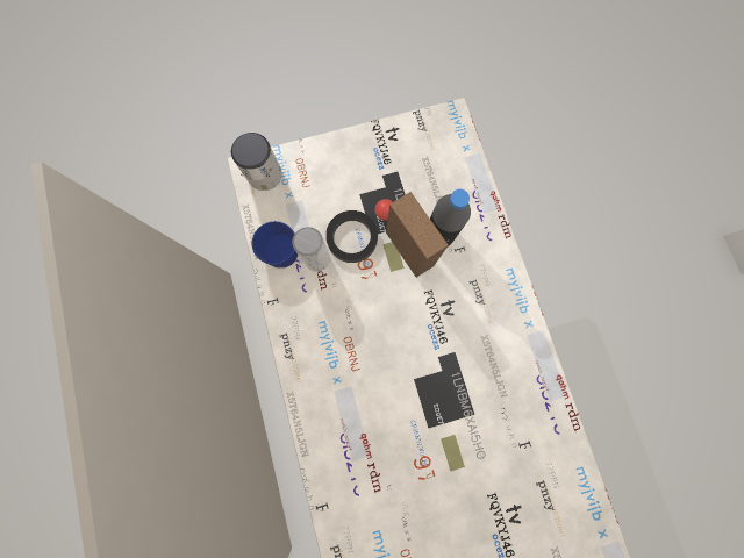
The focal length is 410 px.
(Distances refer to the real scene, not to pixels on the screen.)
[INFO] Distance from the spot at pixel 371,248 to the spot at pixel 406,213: 6.0 inches
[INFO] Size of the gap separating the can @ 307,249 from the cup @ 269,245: 0.3 inches
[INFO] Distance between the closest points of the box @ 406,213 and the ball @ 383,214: 0.6 inches
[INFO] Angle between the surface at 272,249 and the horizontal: 1°
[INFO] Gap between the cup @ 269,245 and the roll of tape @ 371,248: 2.3 inches
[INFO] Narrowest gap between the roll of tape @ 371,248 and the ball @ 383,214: 0.5 inches
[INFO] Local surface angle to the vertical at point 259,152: 89°
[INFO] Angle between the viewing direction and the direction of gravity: 11°
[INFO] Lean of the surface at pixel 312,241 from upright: 90°
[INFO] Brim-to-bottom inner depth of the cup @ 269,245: 2.4 inches
